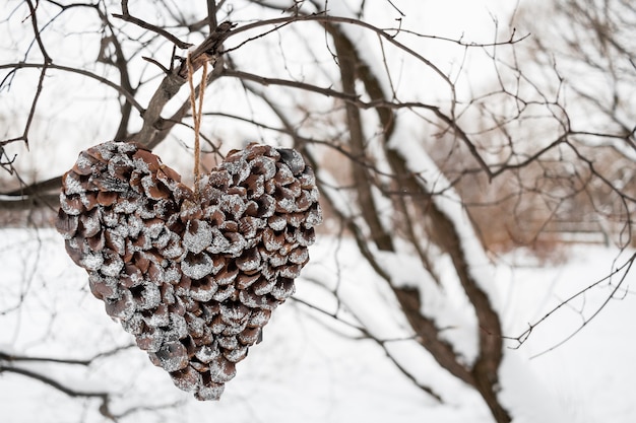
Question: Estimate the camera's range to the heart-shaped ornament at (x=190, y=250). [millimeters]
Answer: 658 mm

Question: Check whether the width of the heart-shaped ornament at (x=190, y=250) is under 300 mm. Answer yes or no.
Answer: Yes

